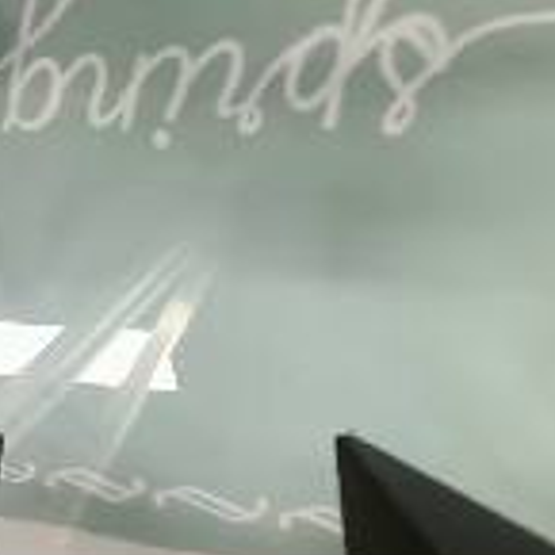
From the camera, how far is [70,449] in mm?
257

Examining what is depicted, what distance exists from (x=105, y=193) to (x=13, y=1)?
1.92 inches

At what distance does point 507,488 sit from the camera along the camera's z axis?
0.212 metres

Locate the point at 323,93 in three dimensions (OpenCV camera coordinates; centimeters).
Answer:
(0.9, -3.8, 18.3)

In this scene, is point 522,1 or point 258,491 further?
point 258,491

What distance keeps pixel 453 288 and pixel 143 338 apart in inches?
3.19

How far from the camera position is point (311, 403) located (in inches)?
8.64

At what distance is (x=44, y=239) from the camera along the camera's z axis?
22.4 centimetres

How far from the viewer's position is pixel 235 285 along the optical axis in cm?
21.1

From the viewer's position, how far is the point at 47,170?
0.213m

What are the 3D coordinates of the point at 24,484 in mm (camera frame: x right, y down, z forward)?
(-80, 66, 272)

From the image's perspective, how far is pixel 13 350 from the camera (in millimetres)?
246

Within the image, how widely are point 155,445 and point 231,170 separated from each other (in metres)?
0.089

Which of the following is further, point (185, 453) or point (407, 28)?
point (185, 453)

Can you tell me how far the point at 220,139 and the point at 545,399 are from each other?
9.0 cm

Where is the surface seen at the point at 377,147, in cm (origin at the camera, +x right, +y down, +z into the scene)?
(2.0, -2.7, 18.5)

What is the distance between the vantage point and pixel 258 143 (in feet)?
0.631

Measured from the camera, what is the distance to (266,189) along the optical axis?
0.197 m

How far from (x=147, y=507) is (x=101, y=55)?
0.439ft

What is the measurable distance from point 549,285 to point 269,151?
0.208 feet
